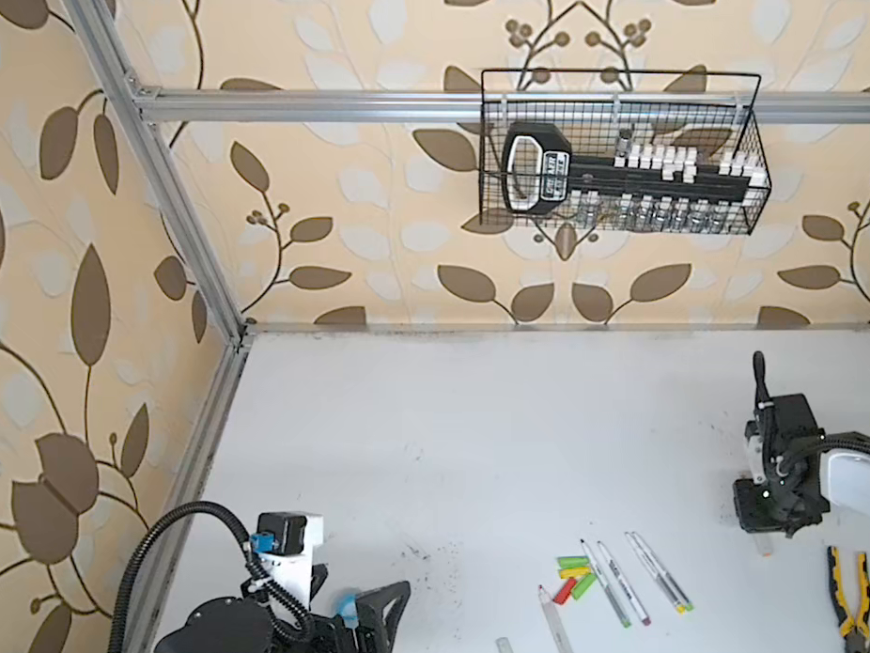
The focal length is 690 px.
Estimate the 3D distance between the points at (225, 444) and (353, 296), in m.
0.34
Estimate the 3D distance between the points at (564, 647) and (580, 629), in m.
0.03
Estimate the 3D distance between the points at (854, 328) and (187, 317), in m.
1.17
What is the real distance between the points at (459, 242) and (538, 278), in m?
0.15
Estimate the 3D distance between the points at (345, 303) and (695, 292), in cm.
62.1
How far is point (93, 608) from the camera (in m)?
0.90
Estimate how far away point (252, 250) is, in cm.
116.3
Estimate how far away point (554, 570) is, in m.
0.94
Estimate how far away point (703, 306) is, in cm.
123.8
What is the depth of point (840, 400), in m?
1.13
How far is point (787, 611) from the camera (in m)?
0.91
